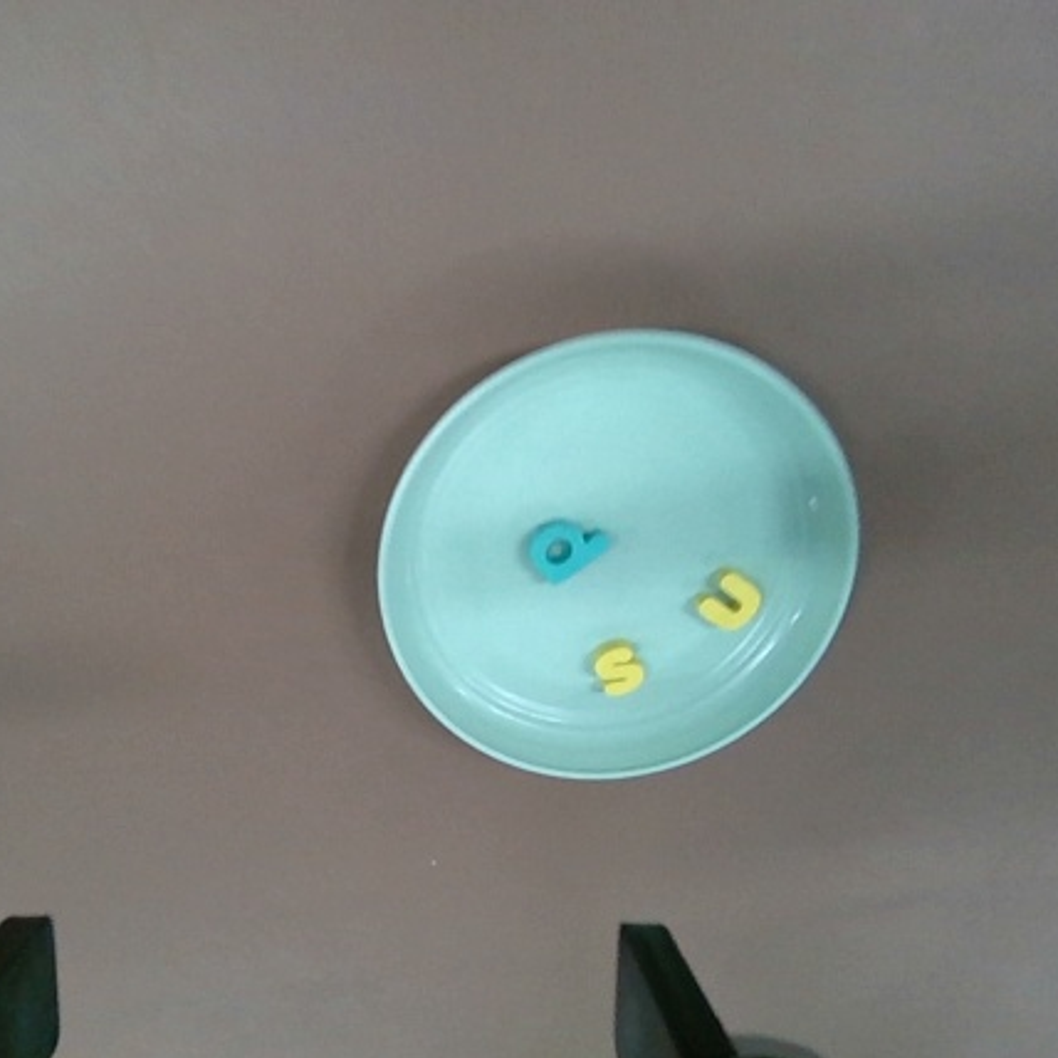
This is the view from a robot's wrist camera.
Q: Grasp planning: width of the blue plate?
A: About 19.9 cm
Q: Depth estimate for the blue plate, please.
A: About 39.0 cm
